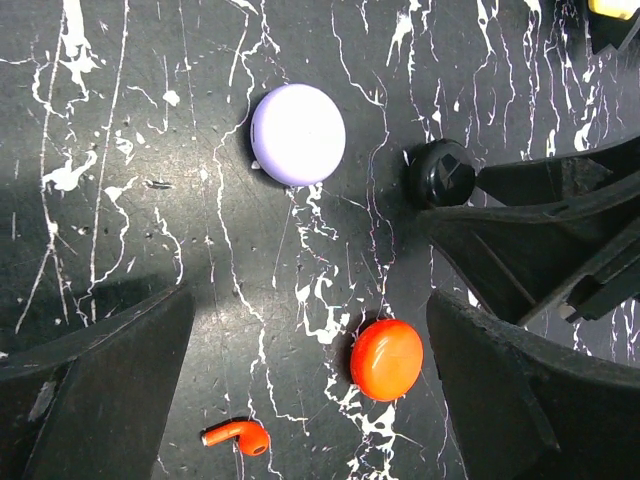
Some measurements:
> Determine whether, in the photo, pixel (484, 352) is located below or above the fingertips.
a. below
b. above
a
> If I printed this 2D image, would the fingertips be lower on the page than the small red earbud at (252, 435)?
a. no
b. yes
a
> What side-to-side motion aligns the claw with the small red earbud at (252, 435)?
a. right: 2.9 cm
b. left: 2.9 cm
b
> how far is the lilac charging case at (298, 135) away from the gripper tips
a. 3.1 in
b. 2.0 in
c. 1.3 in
a
